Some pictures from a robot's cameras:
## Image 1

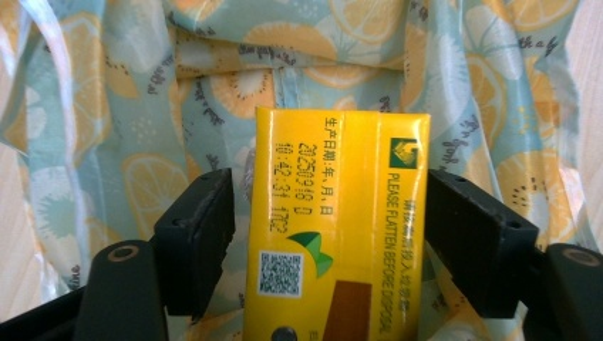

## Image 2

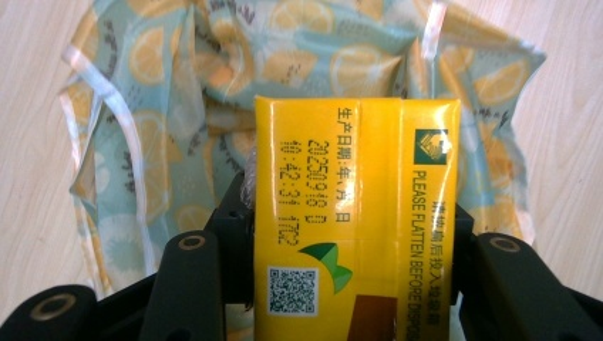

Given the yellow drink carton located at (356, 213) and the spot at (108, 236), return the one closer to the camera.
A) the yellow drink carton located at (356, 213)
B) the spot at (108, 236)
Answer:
A) the yellow drink carton located at (356, 213)
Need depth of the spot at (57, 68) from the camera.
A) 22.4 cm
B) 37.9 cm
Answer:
A) 22.4 cm
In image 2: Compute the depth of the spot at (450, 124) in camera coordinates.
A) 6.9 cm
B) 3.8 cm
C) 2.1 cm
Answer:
A) 6.9 cm
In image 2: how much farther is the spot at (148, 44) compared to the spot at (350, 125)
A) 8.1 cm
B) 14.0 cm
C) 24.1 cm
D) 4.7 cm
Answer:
A) 8.1 cm
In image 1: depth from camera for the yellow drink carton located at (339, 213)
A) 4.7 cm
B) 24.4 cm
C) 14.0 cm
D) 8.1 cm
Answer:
D) 8.1 cm
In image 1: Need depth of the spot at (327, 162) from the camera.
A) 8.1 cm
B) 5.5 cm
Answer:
A) 8.1 cm
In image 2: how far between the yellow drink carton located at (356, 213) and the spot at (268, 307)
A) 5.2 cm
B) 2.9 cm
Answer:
B) 2.9 cm
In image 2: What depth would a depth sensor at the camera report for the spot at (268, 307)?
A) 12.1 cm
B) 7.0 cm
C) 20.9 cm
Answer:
B) 7.0 cm
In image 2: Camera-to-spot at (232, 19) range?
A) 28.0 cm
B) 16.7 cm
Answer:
B) 16.7 cm
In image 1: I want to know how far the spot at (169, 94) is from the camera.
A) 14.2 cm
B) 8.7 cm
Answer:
A) 14.2 cm
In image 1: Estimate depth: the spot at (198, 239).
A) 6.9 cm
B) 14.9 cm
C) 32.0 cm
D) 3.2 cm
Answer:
A) 6.9 cm
